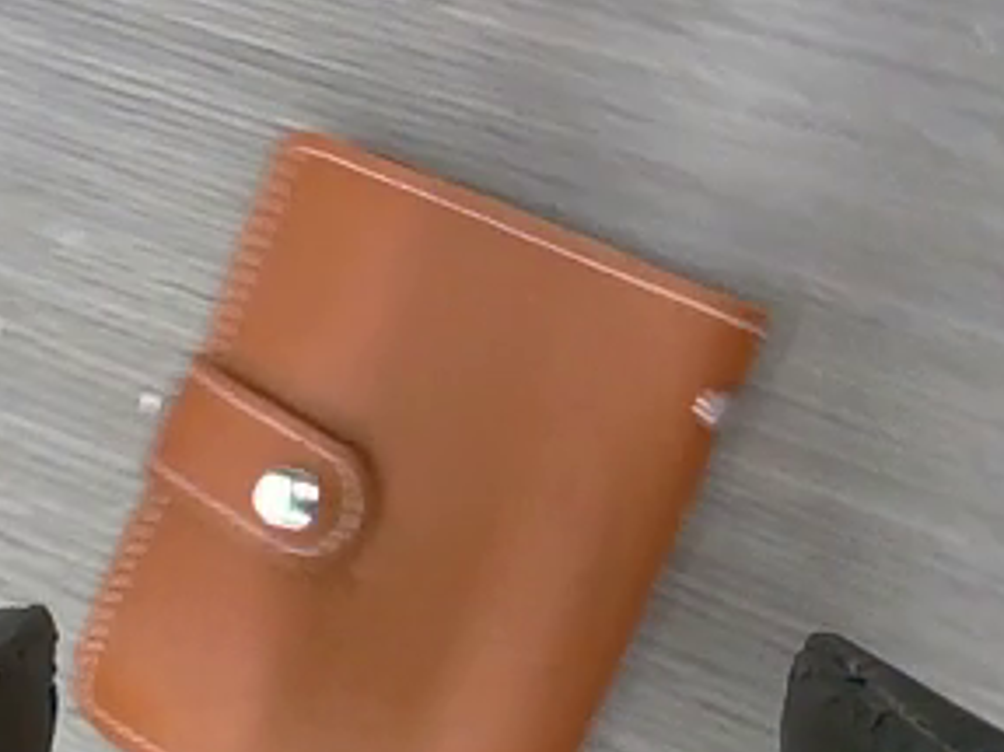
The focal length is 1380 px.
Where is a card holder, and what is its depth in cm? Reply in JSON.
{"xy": [442, 424], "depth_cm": 20.7}
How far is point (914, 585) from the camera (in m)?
0.205
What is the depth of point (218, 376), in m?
0.214
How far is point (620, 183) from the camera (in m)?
0.213
